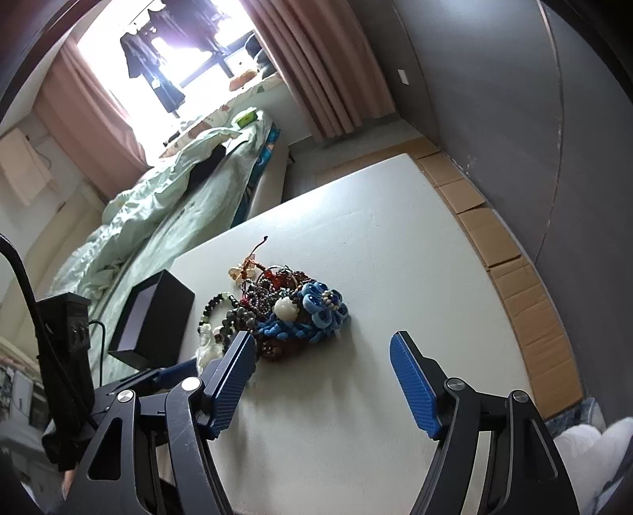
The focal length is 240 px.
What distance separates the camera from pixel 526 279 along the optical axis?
0.49 m

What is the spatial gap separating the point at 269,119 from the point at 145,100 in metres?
1.70

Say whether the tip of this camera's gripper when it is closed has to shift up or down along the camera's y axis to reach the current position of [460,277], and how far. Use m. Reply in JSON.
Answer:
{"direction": "up", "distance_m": 0.034}

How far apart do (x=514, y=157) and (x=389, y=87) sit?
123.8cm

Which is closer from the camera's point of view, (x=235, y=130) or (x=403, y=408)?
(x=403, y=408)

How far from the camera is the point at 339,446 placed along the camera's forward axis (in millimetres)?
122

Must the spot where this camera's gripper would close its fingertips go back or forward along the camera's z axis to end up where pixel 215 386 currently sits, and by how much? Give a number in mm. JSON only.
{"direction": "back", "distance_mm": 58}

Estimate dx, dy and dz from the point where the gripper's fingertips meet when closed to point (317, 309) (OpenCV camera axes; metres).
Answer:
(-0.003, -0.012, 0.033)

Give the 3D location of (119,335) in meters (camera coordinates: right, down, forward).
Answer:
(-0.282, 0.088, 0.247)

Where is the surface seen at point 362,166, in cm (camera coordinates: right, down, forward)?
(22.5, -55.8, 118.0)

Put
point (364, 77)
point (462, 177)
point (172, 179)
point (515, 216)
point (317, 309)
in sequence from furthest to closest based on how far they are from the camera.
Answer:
1. point (364, 77)
2. point (462, 177)
3. point (172, 179)
4. point (515, 216)
5. point (317, 309)

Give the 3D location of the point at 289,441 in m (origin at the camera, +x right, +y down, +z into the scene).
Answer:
(-0.021, 0.114, 0.137)

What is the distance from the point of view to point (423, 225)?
195 mm

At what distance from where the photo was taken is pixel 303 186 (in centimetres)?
131.1

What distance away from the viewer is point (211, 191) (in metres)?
0.63

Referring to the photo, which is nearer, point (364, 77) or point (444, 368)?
point (444, 368)

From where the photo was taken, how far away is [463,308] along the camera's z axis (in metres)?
0.14

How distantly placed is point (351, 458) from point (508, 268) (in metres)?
0.68

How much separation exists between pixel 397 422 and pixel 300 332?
8.9 centimetres

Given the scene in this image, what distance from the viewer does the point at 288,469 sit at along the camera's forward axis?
12.2cm

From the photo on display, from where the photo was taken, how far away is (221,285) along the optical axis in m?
0.29

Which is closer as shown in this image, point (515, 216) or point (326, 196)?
point (326, 196)

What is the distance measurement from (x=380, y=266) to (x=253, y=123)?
129.0 centimetres

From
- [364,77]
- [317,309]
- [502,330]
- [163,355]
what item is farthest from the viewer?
[364,77]

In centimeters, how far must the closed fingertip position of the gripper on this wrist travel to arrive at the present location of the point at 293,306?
5.4

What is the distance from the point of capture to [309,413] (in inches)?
5.75

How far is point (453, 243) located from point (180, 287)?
0.31 metres
